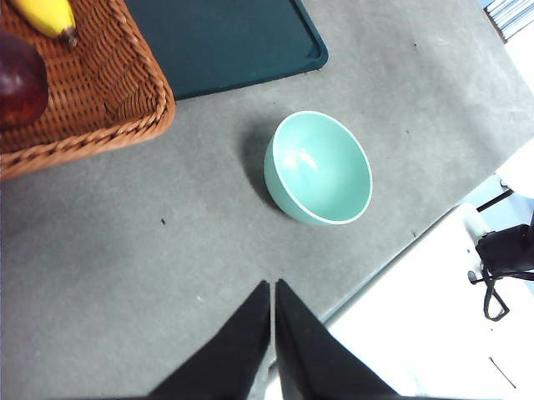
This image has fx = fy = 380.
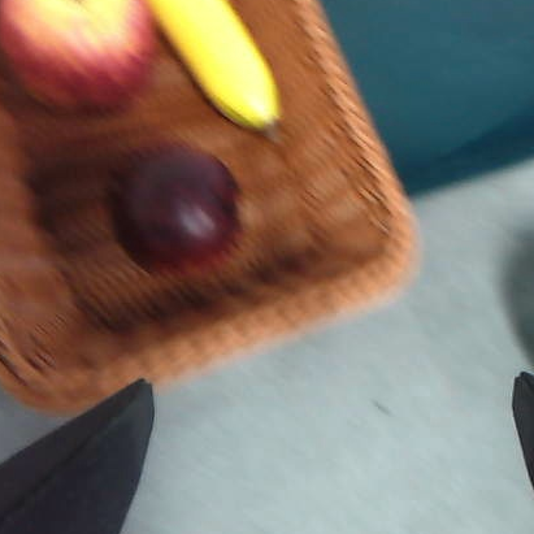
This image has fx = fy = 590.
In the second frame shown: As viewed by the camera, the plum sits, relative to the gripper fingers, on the left.
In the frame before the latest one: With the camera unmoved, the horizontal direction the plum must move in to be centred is right.
